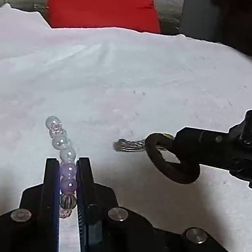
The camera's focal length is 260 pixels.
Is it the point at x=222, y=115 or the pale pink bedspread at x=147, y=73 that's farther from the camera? The pale pink bedspread at x=147, y=73.
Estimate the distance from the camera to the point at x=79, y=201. About 100 mm.
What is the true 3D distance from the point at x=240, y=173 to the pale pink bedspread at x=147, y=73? About 367 mm.
